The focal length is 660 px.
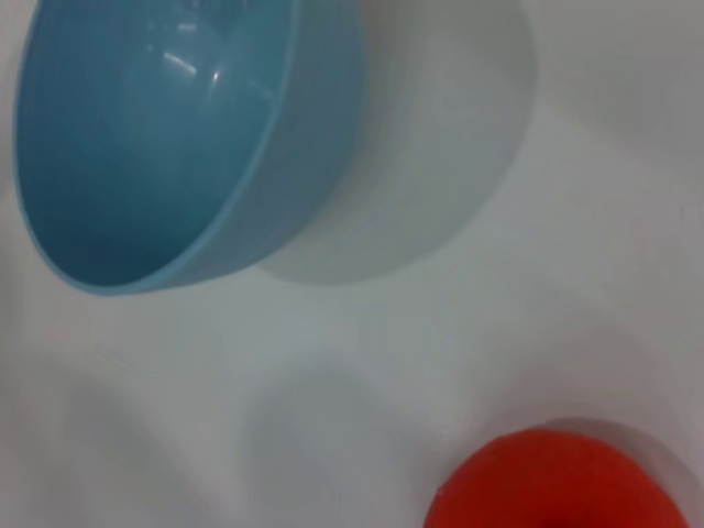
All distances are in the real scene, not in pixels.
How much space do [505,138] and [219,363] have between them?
0.481ft

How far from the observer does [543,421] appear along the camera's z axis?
0.218 metres

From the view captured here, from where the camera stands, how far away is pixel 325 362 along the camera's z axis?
257 mm

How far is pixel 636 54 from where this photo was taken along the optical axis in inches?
8.96

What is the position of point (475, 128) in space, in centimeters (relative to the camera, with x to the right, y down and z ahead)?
(4.3, -5.1, 24.8)

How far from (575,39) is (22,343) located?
289mm

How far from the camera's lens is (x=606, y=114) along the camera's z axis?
0.228 meters

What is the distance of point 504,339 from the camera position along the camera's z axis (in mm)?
228

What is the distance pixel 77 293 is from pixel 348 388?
156mm

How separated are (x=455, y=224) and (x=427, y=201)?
0.050ft

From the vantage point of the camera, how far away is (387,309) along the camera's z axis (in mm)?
250

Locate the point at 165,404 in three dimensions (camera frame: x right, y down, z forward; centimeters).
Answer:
(-8.3, 6.0, 28.8)

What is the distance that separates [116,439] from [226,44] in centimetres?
17.8

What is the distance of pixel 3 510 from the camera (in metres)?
0.319

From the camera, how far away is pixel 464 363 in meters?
0.233

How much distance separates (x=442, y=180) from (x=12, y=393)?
238 millimetres

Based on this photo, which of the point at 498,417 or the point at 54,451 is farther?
the point at 54,451

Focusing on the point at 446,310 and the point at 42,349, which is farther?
the point at 42,349

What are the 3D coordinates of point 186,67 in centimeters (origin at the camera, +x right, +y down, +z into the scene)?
(-7.3, -8.4, 28.3)

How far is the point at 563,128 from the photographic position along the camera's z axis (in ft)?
0.766
